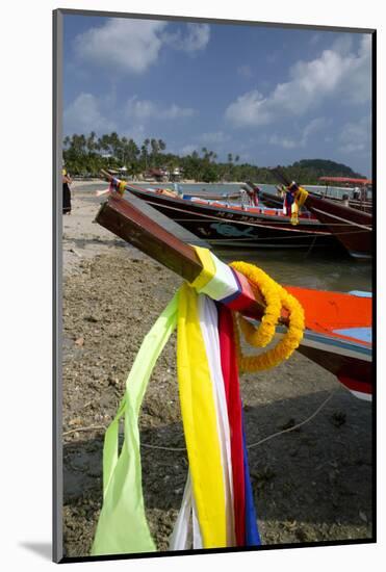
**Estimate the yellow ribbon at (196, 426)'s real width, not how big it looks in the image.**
0.10 m

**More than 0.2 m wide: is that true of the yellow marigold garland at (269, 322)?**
yep

